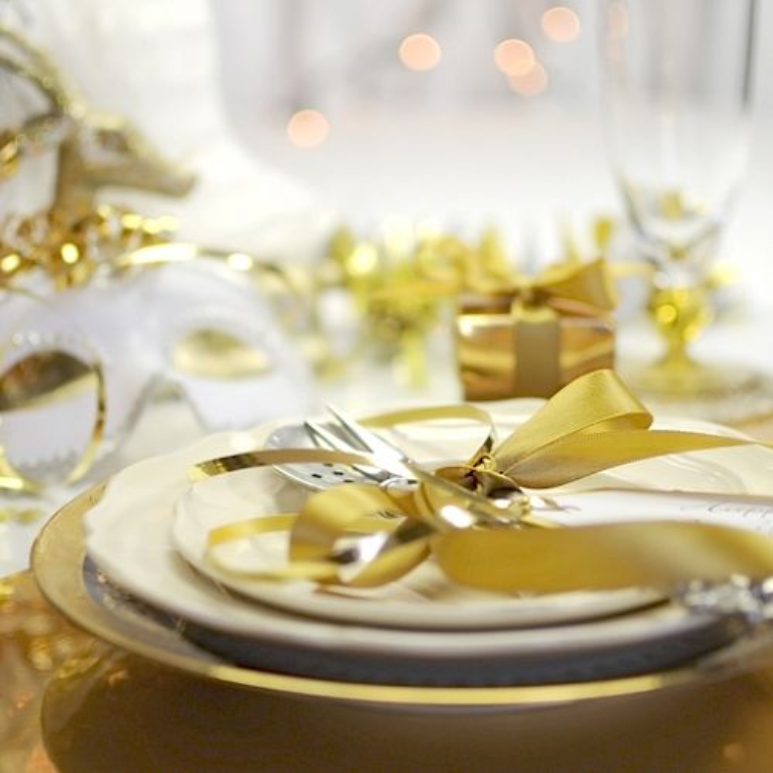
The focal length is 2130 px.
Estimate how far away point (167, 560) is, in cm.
73.4
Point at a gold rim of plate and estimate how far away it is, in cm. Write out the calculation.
Position in the image: (98, 622)
Edge pixels: (37, 580), (724, 673)
Size in pixels = √((724 − 37)² + (673 − 580)²) = 693 px
Actual size ≈ 22.7 cm
Depth = focal length × actual size ÷ size in pixels = 2130 × 22.7 ÷ 693 = 69.8 cm
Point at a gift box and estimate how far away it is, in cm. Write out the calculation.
Position in the image: (535, 333)
Edge pixels: (459, 368), (614, 296)
Size in pixels = √((614 − 459)² + (368 − 296)²) = 171 px
Actual size ≈ 8.2 cm
Depth = focal length × actual size ÷ size in pixels = 2130 × 8.2 ÷ 171 = 102.1 cm
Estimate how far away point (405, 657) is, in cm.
66.9
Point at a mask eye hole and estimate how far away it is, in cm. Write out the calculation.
Position in the image: (218, 356)
Edge pixels: (172, 350), (272, 364)
Size in pixels = √((272 − 172)² + (364 − 350)²) = 101 px
Actual size ≈ 5.5 cm
Depth = focal length × actual size ÷ size in pixels = 2130 × 5.5 ÷ 101 = 116.0 cm
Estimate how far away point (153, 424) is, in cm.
112.8
